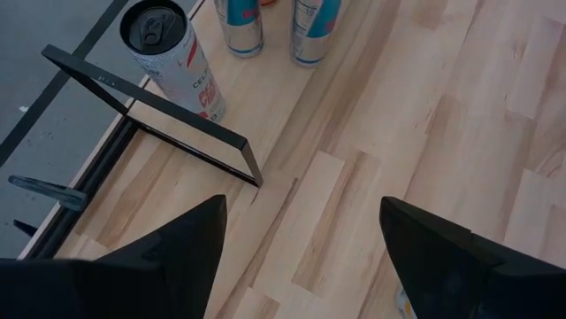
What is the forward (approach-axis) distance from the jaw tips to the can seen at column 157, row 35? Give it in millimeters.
Around 152mm forward.
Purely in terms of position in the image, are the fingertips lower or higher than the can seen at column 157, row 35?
In the image, the fingertips appear lower than the can seen at column 157, row 35.
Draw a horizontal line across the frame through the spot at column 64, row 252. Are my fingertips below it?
No.
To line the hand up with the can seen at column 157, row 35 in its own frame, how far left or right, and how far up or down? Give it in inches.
The gripper should go 4in to the left and 3in up.
